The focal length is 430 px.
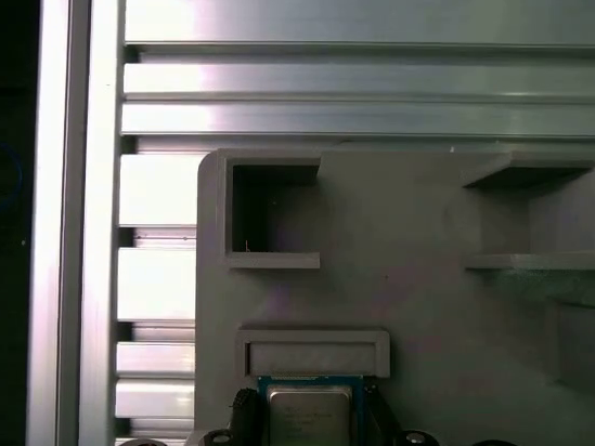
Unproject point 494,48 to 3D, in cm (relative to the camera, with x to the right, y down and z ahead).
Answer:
(8.6, -7.6, 19.0)

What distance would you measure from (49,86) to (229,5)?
86mm

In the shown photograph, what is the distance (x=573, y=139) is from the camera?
0.617 ft

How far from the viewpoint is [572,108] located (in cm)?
18.9

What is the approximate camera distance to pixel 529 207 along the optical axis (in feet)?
0.567

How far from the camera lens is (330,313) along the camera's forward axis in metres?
0.172

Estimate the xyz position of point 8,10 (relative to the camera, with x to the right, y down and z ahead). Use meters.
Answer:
(-0.729, -0.536, 1.065)

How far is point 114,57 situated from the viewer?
7.32 inches

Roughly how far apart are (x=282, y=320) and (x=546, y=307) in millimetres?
107

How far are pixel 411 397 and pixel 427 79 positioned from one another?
134mm

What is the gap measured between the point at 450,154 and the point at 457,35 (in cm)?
5.5

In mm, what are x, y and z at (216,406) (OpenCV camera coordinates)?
(-33, 73, 168)

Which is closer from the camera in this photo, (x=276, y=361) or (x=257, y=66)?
(x=276, y=361)

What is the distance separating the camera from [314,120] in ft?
0.610

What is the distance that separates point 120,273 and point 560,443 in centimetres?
19.3

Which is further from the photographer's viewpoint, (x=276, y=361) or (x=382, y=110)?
(x=382, y=110)

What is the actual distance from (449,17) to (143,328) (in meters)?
0.189

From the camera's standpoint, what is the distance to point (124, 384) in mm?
176

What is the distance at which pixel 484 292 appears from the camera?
0.572 feet

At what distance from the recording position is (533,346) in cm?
17.3

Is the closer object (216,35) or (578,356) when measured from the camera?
(578,356)
